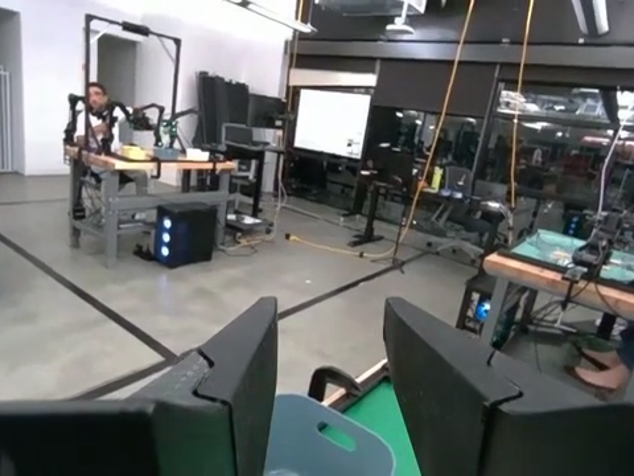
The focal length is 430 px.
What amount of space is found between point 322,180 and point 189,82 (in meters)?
2.15

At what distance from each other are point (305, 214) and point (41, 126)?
10.982ft

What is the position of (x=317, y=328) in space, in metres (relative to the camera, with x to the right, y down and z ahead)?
(0.000, 0.586, 2.770)

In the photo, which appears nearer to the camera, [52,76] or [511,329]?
[511,329]

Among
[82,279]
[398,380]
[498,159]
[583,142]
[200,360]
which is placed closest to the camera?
[200,360]

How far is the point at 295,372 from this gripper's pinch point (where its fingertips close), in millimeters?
2269

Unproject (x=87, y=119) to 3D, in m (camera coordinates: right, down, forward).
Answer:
(-1.754, -0.904, 3.165)

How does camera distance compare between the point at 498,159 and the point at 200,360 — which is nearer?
the point at 200,360

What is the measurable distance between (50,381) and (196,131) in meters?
2.69

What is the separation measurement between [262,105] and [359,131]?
1.78 meters

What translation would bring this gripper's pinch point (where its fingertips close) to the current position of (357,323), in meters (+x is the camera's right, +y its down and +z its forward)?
(0.267, 0.565, 2.839)

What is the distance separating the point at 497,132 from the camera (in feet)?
15.55

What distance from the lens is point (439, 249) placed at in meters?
4.92

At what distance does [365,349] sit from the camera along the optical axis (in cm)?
261.2

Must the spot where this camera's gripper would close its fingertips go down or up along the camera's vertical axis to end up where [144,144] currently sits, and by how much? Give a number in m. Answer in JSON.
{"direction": "up", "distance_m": 0.776}

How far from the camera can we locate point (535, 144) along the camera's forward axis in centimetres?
459.0

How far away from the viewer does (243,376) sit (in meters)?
0.07

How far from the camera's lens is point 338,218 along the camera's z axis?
5591 millimetres

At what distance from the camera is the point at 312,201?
615.5 centimetres

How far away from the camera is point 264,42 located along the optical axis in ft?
18.08

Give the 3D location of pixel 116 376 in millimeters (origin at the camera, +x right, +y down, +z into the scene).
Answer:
(-953, 658, 1968)

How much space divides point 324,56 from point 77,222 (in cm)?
377.7

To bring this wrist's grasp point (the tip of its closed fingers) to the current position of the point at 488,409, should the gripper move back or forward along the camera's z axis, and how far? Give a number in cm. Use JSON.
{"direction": "back", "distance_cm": 4.8}

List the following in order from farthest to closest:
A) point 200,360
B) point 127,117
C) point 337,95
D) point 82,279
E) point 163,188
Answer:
point 337,95, point 163,188, point 127,117, point 82,279, point 200,360

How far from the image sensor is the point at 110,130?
3192 millimetres

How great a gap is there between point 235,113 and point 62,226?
199.1 centimetres

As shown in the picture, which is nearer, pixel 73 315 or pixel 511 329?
pixel 73 315
